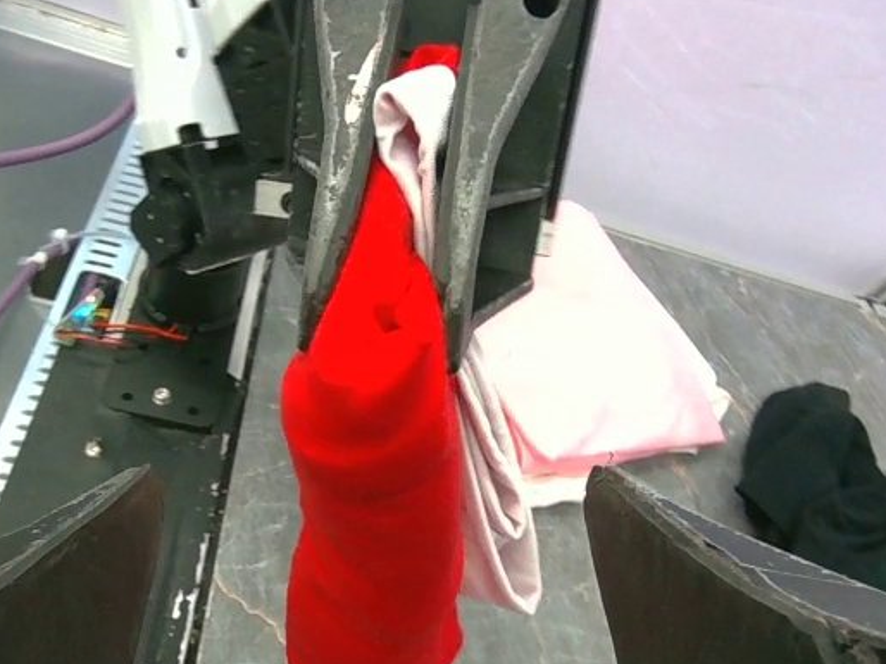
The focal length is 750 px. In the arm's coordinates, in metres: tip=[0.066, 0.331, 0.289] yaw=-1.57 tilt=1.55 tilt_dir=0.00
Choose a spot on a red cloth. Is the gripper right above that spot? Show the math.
Red cloth: at (371, 428)
Going straight down, the gripper lands at: (372, 481)
Error right in the picture ≈ -0.012 m
Error up in the picture ≈ -0.015 m, after correcting for the viewing angle (in raw pixels, the point is above the landing spot)
Picture right, in the arm's axes = (cos(yaw), sin(yaw)) = (cos(-1.57), sin(-1.57)) = (0.001, -1.000)
Picture up, in the arm's axes = (-sin(yaw), cos(yaw)) = (1.000, 0.001)
Move = error right · picture right + error up · picture up = -0.012 · (0.001, -1.000) + (-0.015) · (1.000, 0.001) = (-0.015, 0.012) m
New position = tip + move = (0.066, 0.331) + (-0.015, 0.012) = (0.051, 0.343) m
Length of the move = √((-0.015)² + 0.012²) = 0.019 m
Lined up (within 0.02 m)? 0.019 < 0.02, so yes
